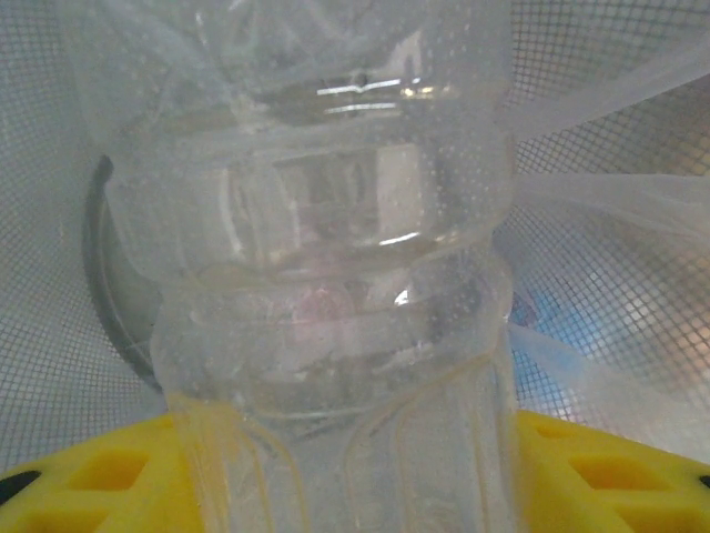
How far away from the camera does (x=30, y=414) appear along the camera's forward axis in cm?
25.1

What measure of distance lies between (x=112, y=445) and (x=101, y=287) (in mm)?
209

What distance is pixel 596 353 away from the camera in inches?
10.15

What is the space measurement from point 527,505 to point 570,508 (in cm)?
1.8

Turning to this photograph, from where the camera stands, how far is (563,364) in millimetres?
258

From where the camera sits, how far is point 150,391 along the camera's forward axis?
257 mm

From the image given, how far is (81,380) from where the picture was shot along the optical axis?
0.253 m

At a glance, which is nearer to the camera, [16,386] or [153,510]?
[153,510]

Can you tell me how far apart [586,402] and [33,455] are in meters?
0.328

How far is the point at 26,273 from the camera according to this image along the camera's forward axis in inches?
9.47

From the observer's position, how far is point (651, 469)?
0.217 feet

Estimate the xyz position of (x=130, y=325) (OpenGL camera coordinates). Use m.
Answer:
(-0.135, -0.034, -0.254)

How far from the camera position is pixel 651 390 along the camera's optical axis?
0.831ft

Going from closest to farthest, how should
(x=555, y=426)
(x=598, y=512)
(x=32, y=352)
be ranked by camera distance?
(x=598, y=512) → (x=555, y=426) → (x=32, y=352)

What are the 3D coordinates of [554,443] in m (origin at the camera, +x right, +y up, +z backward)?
(0.033, -0.030, -0.073)

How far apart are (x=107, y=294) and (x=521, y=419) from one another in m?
0.245

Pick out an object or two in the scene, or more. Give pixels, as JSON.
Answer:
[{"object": "clear bottle", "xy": [333, 278]}]

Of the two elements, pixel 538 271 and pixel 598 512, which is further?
pixel 538 271
